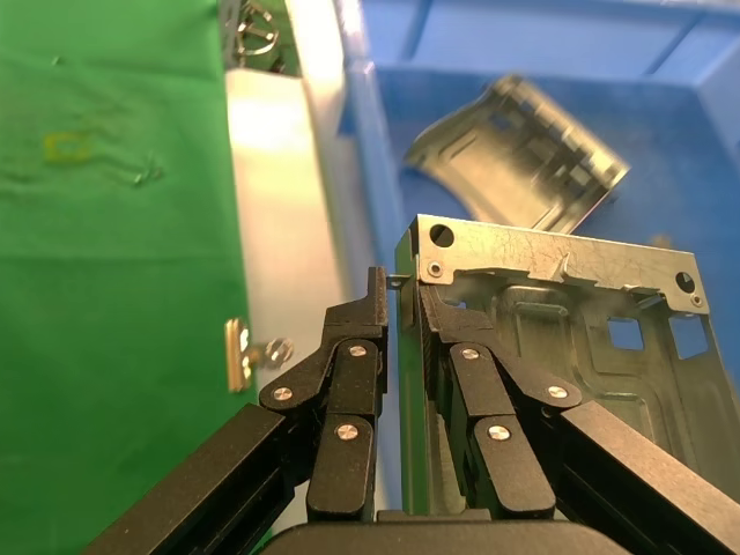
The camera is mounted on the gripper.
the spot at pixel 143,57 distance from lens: 62.4cm
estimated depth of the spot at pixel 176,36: 65.8cm
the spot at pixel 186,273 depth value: 52.4cm
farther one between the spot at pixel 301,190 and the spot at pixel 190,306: The spot at pixel 301,190
